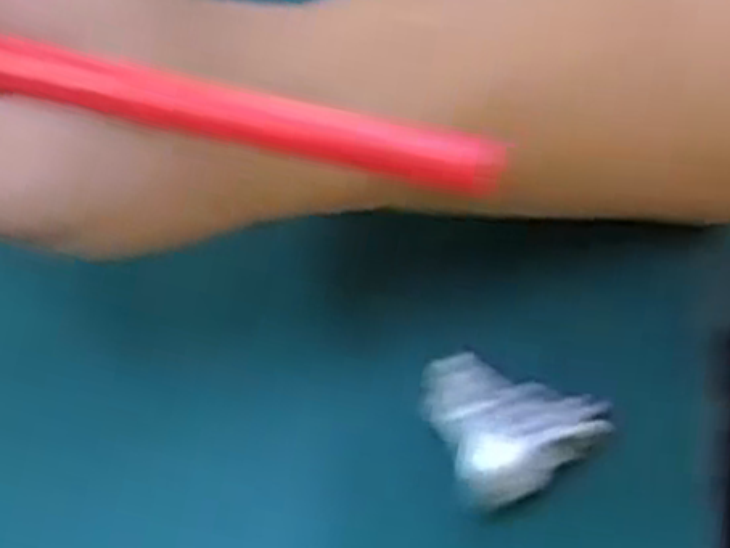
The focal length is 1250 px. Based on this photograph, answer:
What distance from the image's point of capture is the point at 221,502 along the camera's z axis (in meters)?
0.473

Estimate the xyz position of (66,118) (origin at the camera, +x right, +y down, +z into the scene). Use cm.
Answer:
(-5.0, -2.6, 20.8)

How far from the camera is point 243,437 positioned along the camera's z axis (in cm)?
47.3

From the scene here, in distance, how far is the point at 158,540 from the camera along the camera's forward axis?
1.541ft

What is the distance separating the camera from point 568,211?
0.996 ft

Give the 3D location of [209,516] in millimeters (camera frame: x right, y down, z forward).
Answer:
(-59, 92, 472)

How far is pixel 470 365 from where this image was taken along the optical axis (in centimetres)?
30.6

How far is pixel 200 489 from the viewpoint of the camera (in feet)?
1.550

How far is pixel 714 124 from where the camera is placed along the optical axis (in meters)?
0.286

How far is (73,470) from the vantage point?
0.466 m

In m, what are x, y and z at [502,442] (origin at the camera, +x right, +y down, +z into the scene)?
(0.032, 0.039, 0.290)

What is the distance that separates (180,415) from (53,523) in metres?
0.062

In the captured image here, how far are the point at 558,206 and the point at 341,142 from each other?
0.110 m

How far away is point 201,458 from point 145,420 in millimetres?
26

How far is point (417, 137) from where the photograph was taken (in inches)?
7.87

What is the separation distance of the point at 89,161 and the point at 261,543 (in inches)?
11.35

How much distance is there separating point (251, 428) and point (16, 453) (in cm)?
8.8

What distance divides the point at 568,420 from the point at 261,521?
0.208 metres
